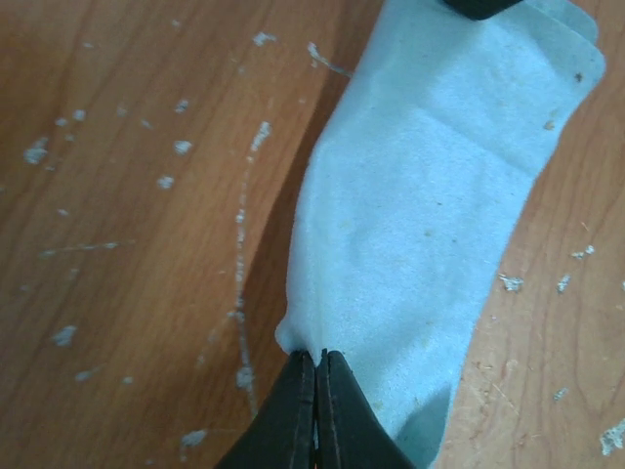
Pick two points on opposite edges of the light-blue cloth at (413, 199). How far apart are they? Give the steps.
Real span ≈ 6.5 cm
Endpoints: (312, 155), (507, 240)
Apparent span = √((507 - 312)² + (240 - 155)²) = 213 px
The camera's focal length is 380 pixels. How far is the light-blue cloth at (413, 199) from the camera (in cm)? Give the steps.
Depth = focal length · real span / apparent span = 380 · 6.5 / 213 = 11.6 cm
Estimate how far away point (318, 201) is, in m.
0.11
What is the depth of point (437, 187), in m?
0.11
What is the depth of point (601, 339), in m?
0.12
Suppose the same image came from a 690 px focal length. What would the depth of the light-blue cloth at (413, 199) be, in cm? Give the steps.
Depth = focal length · real span / apparent span = 690 · 6.5 / 213 = 21.1 cm
